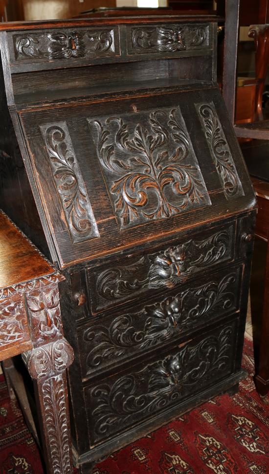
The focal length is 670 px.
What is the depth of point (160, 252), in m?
2.029
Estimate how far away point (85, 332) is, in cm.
196.4
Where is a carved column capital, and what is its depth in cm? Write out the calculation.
Position in the image: (49, 359)
Edge pixels: (27, 367), (72, 350)
Apparent span = sqrt((72 - 27)^2 + (367 - 350)^2) = 48 px
Real span ≈ 13.6 cm
Distance = focal length * real span / apparent span = 670 * 13.6 / 48 = 189.8 cm
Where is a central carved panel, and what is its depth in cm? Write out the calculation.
Position in the image: (148, 165)
Edge pixels: (118, 116), (177, 214)
Apparent span = sqrt((177 - 118)^2 + (214 - 116)^2) = 114 px
Real span ≈ 34.4 cm
Distance = focal length * real span / apparent span = 670 * 34.4 / 114 = 202.2 cm
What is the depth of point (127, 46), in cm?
199.3
